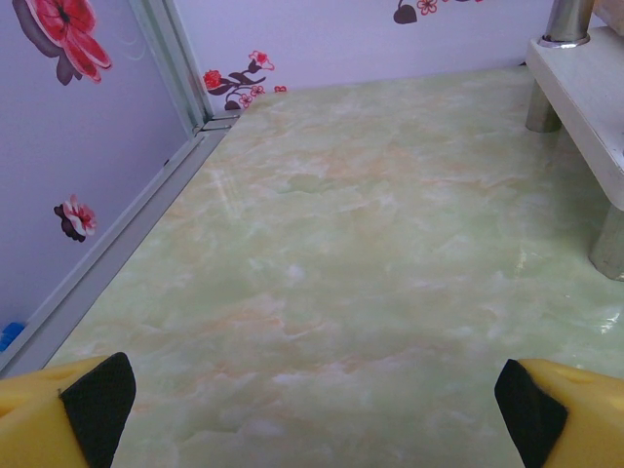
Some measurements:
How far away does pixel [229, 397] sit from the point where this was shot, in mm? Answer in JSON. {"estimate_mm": 181}
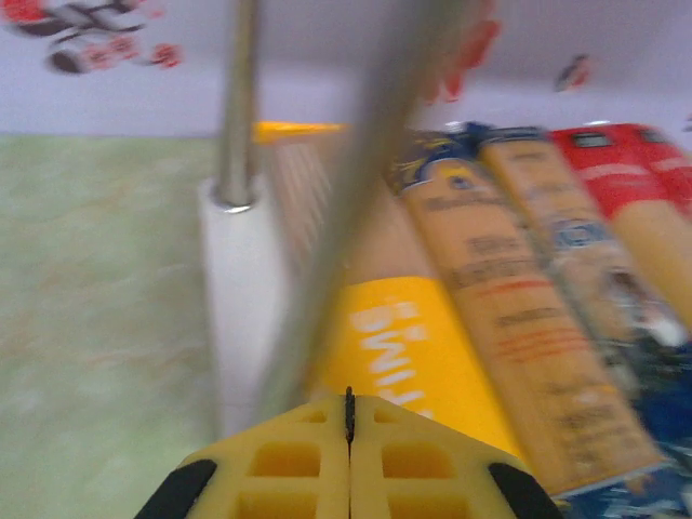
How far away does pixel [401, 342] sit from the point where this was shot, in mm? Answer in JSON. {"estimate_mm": 200}
